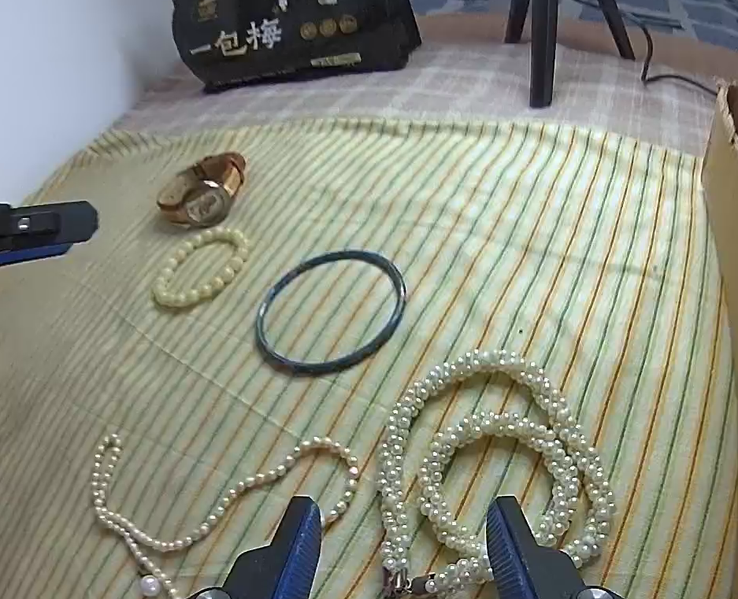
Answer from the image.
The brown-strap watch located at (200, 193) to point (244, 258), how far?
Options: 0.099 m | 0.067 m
0.067 m
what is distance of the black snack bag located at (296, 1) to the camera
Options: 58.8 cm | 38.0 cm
38.0 cm
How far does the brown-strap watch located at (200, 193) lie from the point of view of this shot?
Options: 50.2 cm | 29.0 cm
29.0 cm
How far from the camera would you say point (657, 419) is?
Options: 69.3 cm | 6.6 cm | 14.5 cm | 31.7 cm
14.5 cm
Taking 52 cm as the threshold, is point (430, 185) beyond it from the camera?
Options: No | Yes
No
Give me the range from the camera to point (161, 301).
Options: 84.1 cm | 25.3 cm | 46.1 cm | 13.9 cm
25.3 cm
